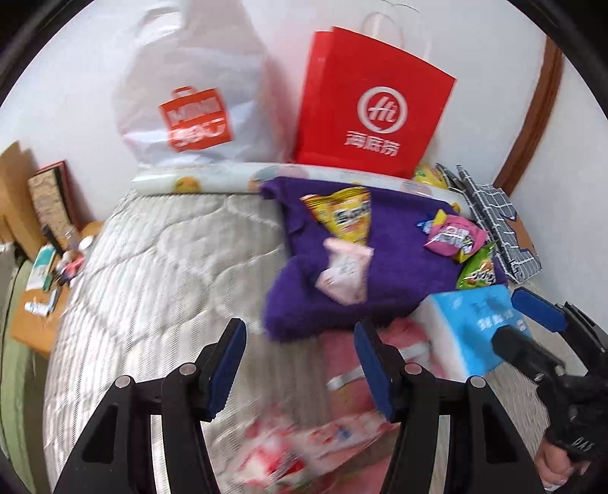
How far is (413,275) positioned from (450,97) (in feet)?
1.514

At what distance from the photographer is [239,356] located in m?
0.103

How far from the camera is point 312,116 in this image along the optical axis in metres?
0.306

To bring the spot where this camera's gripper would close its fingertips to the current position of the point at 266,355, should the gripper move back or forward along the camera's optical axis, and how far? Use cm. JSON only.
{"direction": "forward", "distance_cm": 4.6}

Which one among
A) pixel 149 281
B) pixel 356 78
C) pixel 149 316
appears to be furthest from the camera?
pixel 356 78

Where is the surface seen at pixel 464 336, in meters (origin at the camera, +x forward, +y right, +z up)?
(0.148, 0.132, -0.058)

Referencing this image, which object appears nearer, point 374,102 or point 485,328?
point 485,328

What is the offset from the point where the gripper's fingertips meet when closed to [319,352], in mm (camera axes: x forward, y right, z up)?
(56, 16, -39)

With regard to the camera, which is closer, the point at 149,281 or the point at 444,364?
the point at 444,364

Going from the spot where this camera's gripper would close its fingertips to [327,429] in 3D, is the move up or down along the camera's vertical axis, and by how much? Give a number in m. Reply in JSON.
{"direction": "down", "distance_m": 0.069}

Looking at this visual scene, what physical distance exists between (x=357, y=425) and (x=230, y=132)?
0.343 metres

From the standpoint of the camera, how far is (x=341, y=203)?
24.2 centimetres

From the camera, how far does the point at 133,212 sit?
0.846ft

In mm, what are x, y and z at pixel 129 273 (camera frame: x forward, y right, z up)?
(199, -181, -9)

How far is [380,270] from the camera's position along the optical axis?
0.851 ft

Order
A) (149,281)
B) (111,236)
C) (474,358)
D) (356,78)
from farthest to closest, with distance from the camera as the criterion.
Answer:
(356,78) > (111,236) > (149,281) > (474,358)

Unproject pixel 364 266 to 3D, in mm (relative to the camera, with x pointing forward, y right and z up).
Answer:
(237, 67, -2)

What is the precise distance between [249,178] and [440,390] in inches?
12.09

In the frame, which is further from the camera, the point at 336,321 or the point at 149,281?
the point at 149,281

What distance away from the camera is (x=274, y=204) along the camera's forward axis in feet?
1.045

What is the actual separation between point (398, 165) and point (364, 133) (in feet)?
0.303

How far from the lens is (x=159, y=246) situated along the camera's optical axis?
23.2 cm

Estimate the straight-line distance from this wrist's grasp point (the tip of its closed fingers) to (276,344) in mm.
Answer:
66

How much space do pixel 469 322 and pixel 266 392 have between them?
0.575 feet

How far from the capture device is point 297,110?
378 mm

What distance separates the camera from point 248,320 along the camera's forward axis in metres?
0.196

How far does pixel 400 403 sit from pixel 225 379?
0.214ft
